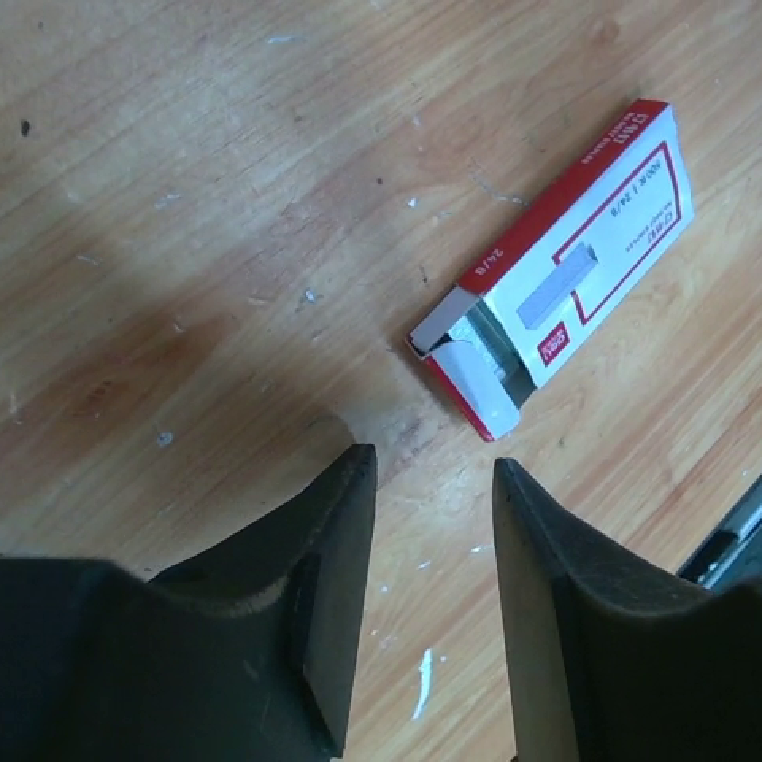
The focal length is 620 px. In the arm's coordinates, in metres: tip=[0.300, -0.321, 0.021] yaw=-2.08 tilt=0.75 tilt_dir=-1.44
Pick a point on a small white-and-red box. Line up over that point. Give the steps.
Small white-and-red box: at (575, 270)
Where the gripper would land: (402, 441)
Error right in the picture: about 0.042 m
Error up in the picture: about 0.042 m
Picture right, in the arm's axes = (cos(yaw), sin(yaw)) = (cos(-2.08), sin(-2.08)) = (-0.487, -0.873)
Picture up, in the arm's axes = (-sin(yaw), cos(yaw)) = (0.873, -0.487)
Move = error right * picture right + error up * picture up = 0.042 * (-0.487, -0.873) + 0.042 * (0.873, -0.487) = (0.016, -0.057) m
Goal = tip + move = (0.300, -0.321) + (0.016, -0.057) = (0.316, -0.378) m
Distance to move = sqrt(0.016^2 + (-0.057)^2) = 0.059 m
Lined up already (within 0.02 m)? 0.059 >= 0.02, so no
